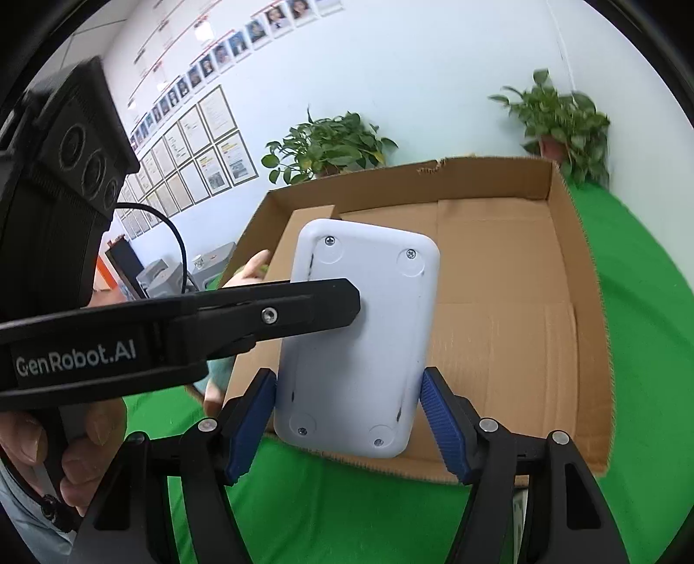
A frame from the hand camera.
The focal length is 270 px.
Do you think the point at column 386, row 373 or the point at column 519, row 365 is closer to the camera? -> The point at column 386, row 373.
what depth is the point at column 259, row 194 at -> 142.8 centimeters.
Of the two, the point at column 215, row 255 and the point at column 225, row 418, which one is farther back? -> The point at column 215, row 255.
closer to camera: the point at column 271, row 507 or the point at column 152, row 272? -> The point at column 271, row 507.
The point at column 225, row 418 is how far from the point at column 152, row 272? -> 278.1 centimeters.
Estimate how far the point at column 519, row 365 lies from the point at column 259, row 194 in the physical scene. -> 155.1 centimeters.
